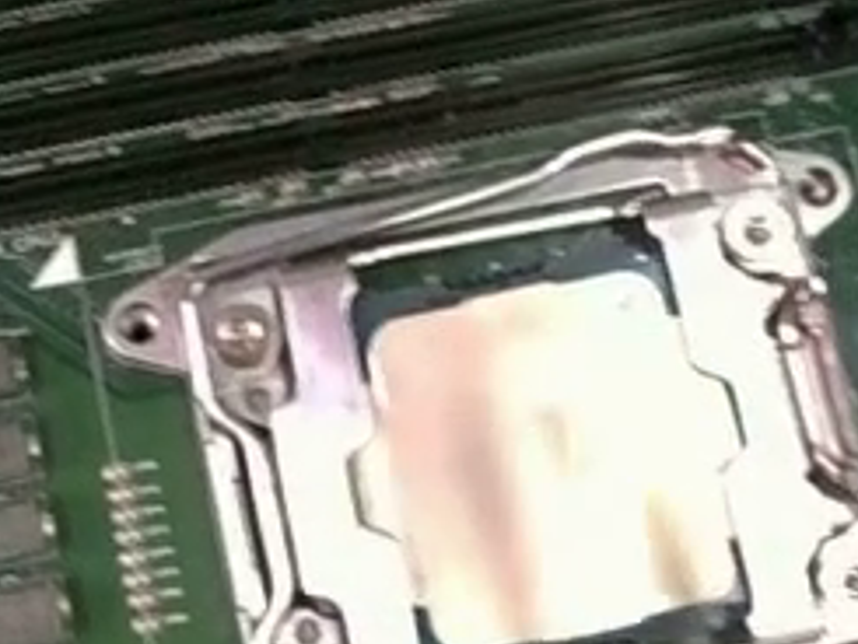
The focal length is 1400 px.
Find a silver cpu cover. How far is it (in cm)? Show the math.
Position in the image: (534, 460)
Opposite edges: (221, 521), (839, 365)
Span in pixels = sqrt((839 - 221)**2 + (521 - 365)**2) = 637 px
Actual span ~ 8.3 cm
Distance = focal length * actual span / span in pixels = 1400 * 8.3 / 637 = 18.2 cm
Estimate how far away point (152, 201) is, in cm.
18.6
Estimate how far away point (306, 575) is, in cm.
17.2
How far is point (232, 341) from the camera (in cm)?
17.9
